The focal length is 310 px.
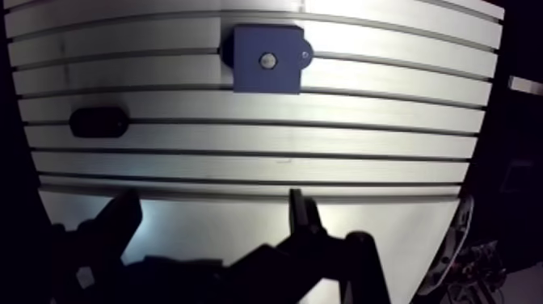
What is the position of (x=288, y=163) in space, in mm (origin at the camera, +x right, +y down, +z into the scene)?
(31, 5, 465)

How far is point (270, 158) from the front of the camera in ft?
1.510

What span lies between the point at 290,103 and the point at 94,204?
37.4 cm

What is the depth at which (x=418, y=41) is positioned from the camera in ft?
1.230

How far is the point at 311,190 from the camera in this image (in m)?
0.490

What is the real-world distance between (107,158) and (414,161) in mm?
501

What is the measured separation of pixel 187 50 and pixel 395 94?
300 millimetres

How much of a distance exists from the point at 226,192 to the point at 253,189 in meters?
0.043

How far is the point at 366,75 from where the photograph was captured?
1.314 feet

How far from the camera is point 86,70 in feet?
1.255

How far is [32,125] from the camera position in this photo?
420mm

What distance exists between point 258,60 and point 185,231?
1.064 ft

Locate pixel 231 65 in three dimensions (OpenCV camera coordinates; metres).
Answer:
(-0.046, -0.119, 0.375)

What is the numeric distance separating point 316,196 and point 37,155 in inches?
19.75

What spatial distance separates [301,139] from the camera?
447mm

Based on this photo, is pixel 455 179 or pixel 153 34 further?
pixel 455 179

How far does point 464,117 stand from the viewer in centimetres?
43.1

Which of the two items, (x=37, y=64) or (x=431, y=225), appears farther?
(x=431, y=225)

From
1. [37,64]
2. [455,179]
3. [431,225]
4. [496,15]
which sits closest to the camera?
[496,15]

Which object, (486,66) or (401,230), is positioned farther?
(401,230)

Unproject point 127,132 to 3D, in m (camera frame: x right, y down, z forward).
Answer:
(-0.213, -0.043, 0.432)

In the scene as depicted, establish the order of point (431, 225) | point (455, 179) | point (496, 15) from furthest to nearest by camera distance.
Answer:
point (431, 225) → point (455, 179) → point (496, 15)

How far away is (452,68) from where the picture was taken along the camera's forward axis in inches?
15.39
